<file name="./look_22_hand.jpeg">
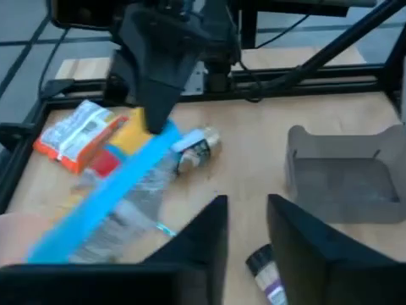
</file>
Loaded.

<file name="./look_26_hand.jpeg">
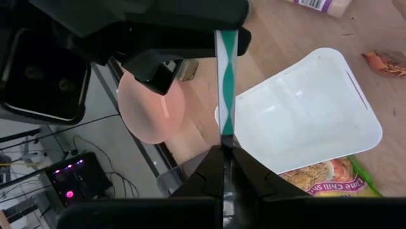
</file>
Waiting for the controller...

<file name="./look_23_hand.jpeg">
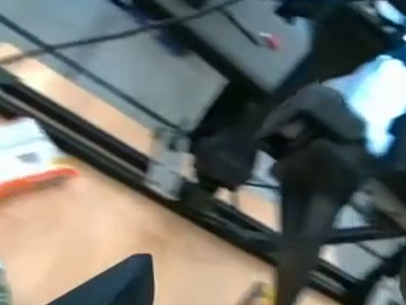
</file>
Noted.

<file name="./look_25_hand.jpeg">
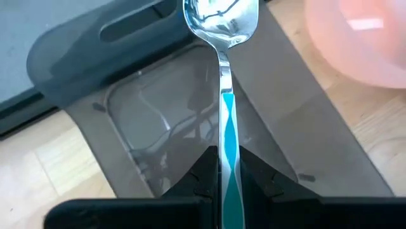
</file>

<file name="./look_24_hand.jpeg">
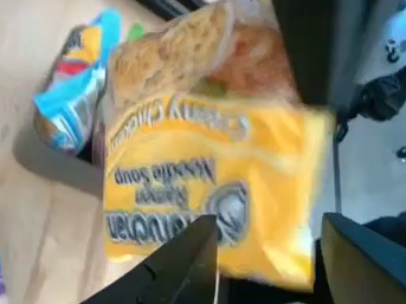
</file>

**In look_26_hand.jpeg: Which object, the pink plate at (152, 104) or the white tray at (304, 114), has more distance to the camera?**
the pink plate

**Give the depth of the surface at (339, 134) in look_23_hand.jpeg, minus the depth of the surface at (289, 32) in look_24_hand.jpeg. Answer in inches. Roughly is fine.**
4 inches

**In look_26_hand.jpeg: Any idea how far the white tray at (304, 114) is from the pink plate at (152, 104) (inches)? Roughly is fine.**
roughly 13 inches

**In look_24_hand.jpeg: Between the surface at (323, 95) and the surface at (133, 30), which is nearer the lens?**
the surface at (323, 95)

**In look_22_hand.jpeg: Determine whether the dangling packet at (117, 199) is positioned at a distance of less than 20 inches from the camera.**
yes

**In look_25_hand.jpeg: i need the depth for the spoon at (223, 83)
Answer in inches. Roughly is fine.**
roughly 4 inches

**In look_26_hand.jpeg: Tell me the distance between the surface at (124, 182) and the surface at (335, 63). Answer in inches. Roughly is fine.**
roughly 93 inches

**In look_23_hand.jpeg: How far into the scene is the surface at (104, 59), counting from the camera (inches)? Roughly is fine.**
roughly 108 inches

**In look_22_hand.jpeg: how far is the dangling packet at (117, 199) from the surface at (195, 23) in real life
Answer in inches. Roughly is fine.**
roughly 5 inches

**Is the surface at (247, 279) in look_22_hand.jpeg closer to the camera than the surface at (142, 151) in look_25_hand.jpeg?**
no

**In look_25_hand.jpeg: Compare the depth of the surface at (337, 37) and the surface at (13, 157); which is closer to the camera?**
the surface at (13, 157)

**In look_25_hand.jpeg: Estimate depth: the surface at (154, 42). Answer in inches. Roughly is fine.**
roughly 7 inches

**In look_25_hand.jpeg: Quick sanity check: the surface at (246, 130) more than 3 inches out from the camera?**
yes

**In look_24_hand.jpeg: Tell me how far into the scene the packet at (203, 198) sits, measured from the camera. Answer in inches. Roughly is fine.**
roughly 5 inches

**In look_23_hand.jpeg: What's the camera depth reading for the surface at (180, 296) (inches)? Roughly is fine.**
roughly 24 inches

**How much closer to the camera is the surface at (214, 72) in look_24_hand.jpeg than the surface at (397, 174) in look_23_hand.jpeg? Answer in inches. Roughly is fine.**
3 inches

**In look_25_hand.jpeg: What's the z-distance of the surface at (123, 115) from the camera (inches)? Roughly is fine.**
roughly 7 inches

